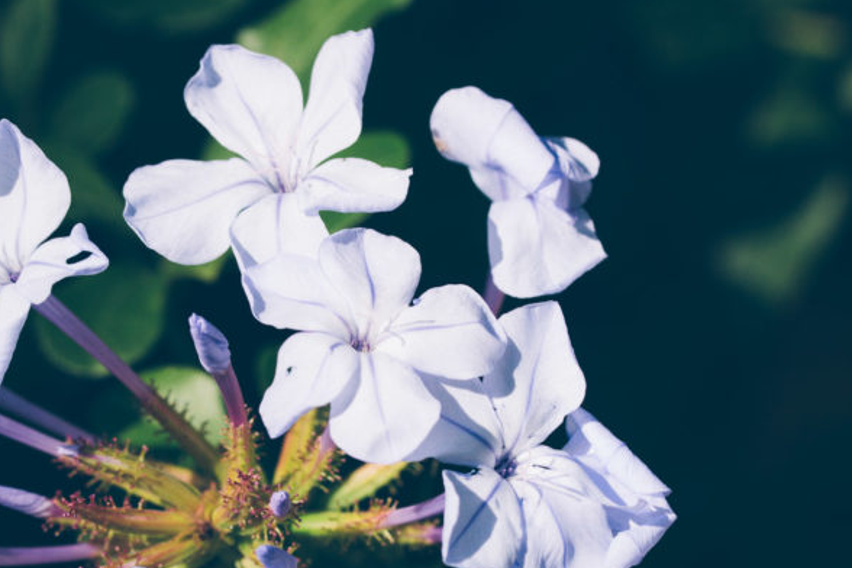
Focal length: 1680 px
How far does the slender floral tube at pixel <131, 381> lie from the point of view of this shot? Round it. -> About 16 cm
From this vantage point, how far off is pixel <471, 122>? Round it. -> About 16 cm
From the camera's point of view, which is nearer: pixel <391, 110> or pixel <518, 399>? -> Pixel <518, 399>
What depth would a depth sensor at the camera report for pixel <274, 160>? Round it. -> About 16 cm
